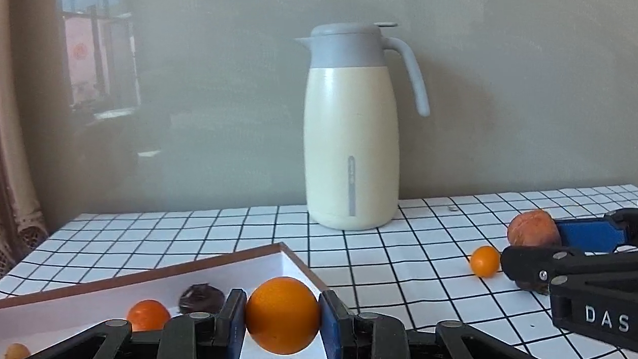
How wide is the small round orange fruit seen at x=282, y=316, so I know how far to open the claw in centimeters? Reply in plain English.
=> The real width of the small round orange fruit seen at x=282, y=316 is roughly 2.9 cm.
Estimate the camera's range to the shallow white cardboard box. Give it in centimeters. Reply in plain English.
=> The range from the camera to the shallow white cardboard box is 31.9 cm.
